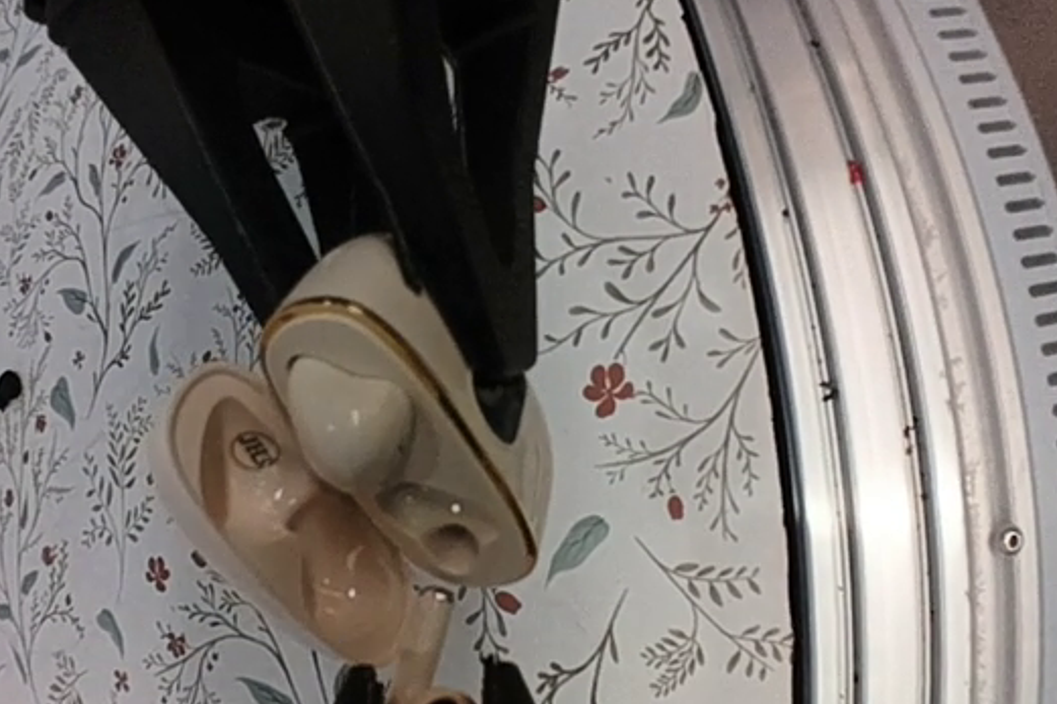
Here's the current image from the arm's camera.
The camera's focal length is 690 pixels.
the white stemmed earbud at x=351, y=420 grasp width: 15 millimetres.
